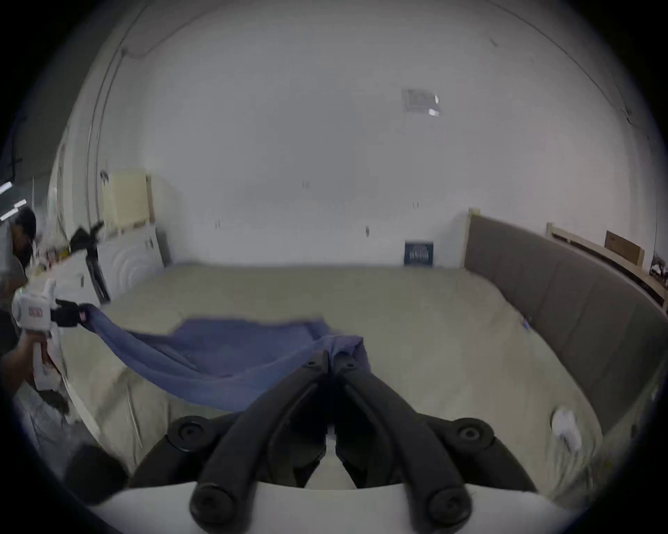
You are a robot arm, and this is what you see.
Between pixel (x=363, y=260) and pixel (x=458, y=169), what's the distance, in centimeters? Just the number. 78.5
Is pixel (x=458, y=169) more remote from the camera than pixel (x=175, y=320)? Yes.
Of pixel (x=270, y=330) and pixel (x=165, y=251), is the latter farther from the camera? Yes.
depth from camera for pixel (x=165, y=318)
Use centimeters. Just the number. 57.1
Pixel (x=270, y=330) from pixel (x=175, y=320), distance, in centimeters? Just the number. 41.3
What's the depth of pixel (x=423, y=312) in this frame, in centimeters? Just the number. 61.2
